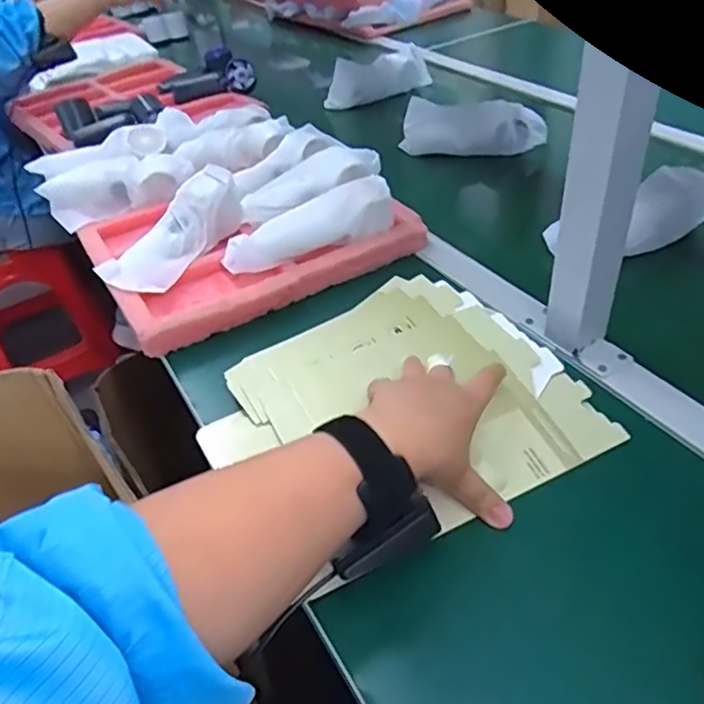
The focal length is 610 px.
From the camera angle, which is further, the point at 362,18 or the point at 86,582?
the point at 362,18

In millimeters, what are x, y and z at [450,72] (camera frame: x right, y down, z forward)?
(182, -519, 1131)

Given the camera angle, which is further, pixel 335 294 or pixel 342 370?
pixel 335 294

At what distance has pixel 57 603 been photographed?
241 mm

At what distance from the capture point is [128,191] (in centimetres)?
77.2

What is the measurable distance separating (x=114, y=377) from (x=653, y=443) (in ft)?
2.561

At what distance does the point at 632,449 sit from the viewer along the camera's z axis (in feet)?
1.501

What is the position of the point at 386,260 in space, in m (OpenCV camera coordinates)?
(0.038, -0.101, 0.673)

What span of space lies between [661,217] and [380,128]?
0.587 meters

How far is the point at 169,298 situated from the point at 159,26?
47.53 inches

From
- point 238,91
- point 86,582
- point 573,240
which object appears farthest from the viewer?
point 238,91

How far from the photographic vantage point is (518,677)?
1.282 feet

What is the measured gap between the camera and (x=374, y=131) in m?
1.090

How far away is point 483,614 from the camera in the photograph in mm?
418

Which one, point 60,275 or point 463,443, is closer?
point 463,443

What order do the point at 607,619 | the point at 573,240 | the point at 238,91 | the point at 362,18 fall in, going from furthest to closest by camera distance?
the point at 362,18 > the point at 238,91 > the point at 573,240 > the point at 607,619

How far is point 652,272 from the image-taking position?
692mm

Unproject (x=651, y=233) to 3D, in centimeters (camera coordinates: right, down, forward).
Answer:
(31.9, -12.7, 64.9)

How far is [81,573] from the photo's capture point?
0.262 meters

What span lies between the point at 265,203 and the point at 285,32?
3.816 ft

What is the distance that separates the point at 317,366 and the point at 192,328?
0.471 ft

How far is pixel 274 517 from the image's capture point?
1.013 feet

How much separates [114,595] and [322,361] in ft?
0.995
